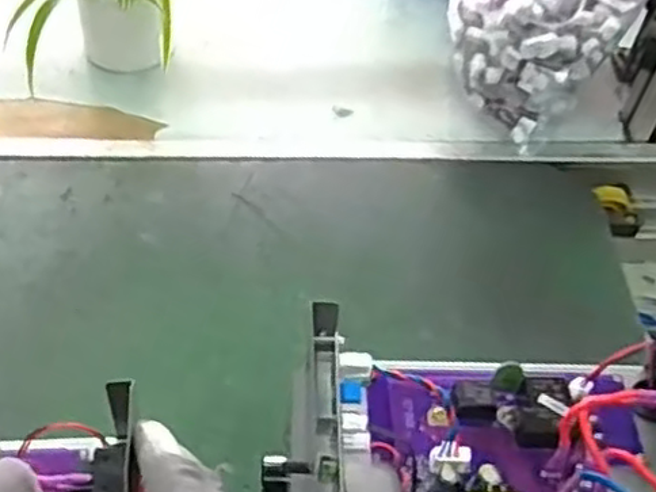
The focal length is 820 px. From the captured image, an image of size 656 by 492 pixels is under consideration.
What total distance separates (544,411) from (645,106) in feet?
1.442

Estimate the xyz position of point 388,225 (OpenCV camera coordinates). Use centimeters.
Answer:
(4.7, -1.6, 70.6)

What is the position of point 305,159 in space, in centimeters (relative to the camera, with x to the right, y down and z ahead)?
(-2.3, -7.7, 74.5)

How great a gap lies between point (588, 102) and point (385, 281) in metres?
0.293

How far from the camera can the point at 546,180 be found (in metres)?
0.753

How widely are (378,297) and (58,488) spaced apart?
13.89 inches

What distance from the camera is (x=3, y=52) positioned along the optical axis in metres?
0.742

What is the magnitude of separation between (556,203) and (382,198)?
143mm

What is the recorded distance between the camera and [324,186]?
0.724 metres

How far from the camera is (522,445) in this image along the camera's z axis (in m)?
0.429

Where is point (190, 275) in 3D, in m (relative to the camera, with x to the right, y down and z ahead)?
(-0.113, 0.025, 0.660)

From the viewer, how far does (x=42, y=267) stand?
0.649 m

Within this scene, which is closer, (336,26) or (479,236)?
(479,236)

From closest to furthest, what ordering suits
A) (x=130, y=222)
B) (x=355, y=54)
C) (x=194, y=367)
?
(x=194, y=367) < (x=130, y=222) < (x=355, y=54)

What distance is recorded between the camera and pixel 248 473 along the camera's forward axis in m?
0.553

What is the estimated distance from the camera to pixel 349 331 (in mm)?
640

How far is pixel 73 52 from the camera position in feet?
2.724

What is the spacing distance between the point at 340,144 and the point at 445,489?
408 mm

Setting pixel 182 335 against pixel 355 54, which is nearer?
pixel 182 335

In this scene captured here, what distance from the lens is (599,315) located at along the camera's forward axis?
25.03 inches

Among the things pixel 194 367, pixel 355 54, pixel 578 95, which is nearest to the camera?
pixel 194 367

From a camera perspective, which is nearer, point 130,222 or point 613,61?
point 130,222

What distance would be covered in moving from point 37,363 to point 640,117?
1.838 feet
